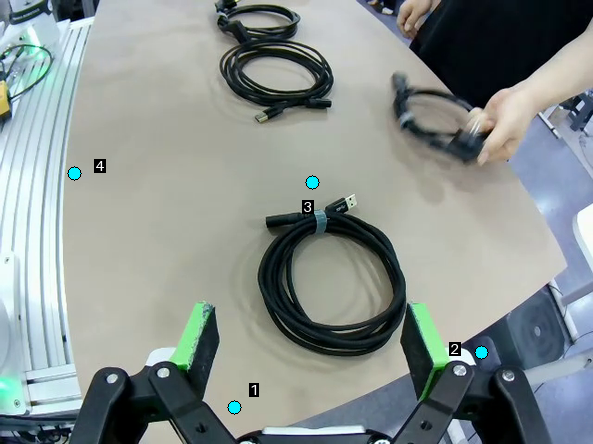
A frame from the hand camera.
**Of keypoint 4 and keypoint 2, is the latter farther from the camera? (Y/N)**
Y

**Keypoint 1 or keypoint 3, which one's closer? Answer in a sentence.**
Keypoint 3 and keypoint 1 differ in depth, and the closer of them is keypoint 1.

